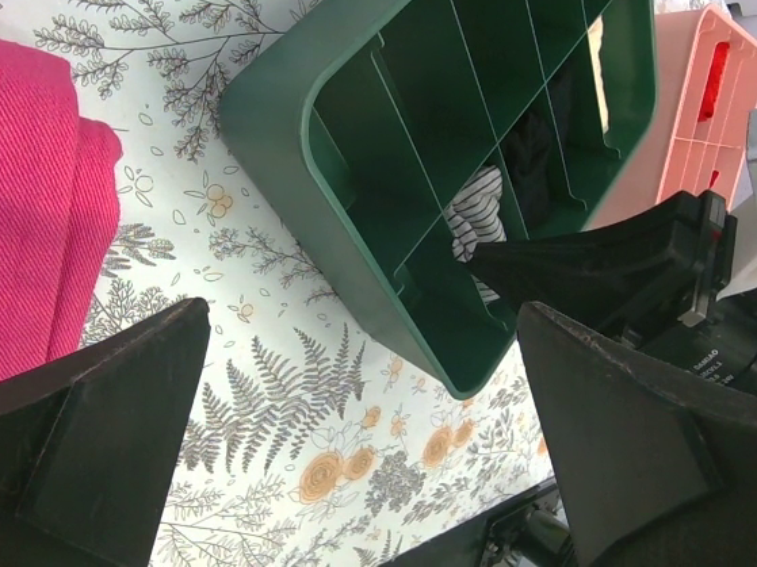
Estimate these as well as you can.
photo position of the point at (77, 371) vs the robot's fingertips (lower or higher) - Lower.
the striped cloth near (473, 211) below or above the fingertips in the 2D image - Above.
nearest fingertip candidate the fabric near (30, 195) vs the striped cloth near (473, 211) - The fabric.
